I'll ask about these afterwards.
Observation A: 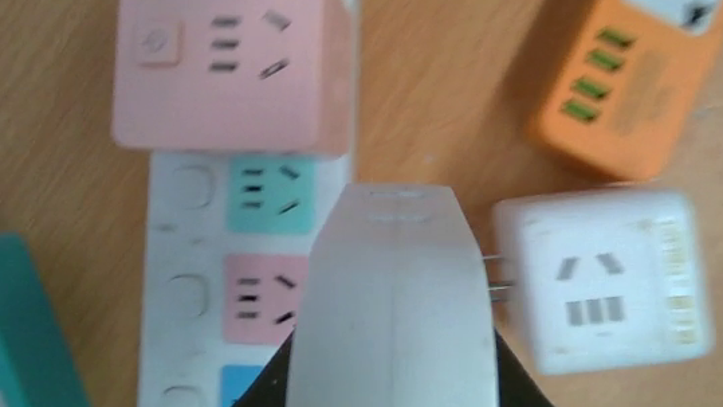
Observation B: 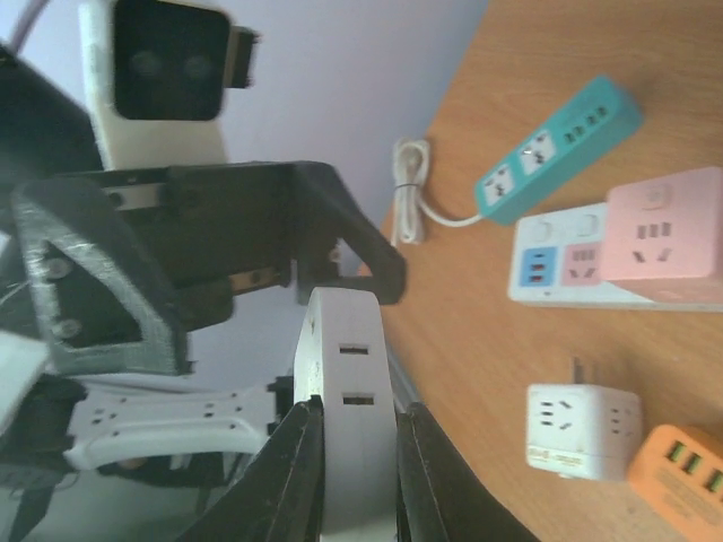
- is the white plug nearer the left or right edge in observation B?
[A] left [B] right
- B
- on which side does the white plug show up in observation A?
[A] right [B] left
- A
